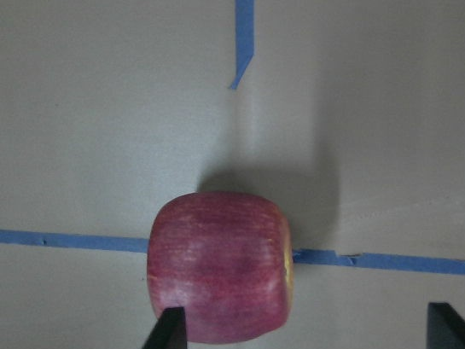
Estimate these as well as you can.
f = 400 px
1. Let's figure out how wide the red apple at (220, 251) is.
66 millimetres
